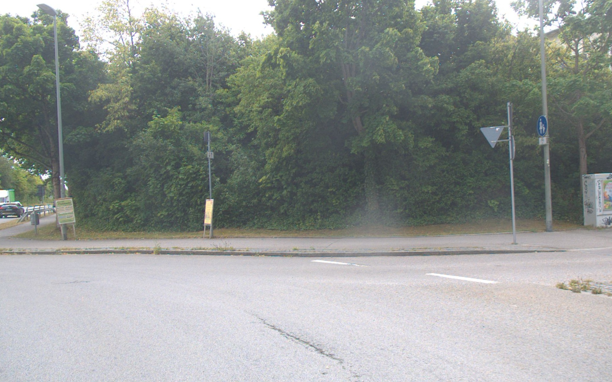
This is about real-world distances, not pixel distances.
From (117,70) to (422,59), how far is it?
15.8 m

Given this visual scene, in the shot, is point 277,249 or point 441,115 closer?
point 277,249

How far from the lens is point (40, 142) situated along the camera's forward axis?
2811 centimetres

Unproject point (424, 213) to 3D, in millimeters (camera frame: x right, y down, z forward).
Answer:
(4008, 715, 18039)

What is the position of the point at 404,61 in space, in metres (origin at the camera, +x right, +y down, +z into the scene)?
(3.13, -3.91, 16.89)

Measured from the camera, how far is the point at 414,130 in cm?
1771

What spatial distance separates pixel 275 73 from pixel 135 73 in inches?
352

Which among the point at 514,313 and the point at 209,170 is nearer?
the point at 514,313

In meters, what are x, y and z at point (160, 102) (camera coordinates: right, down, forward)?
(-5.95, -3.47, 22.09)

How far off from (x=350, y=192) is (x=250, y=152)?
15.1ft

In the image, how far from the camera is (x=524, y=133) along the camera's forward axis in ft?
61.0

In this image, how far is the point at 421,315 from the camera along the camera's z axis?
631 cm

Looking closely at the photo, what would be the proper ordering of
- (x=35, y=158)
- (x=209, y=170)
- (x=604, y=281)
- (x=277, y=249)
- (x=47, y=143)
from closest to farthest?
(x=604, y=281)
(x=277, y=249)
(x=209, y=170)
(x=47, y=143)
(x=35, y=158)

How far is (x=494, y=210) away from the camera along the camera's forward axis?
59.6ft

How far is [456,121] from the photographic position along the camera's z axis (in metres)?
18.5

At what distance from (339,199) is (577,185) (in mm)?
9352

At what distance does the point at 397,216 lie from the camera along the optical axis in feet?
58.2

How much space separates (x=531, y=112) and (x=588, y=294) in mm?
13440

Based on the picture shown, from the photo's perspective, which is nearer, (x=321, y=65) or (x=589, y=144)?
(x=321, y=65)

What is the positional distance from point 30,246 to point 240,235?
7468 mm

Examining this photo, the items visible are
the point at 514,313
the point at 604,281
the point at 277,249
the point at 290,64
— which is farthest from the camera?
the point at 290,64

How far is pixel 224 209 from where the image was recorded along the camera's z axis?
63.0 ft

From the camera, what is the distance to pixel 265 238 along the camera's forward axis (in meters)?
16.3
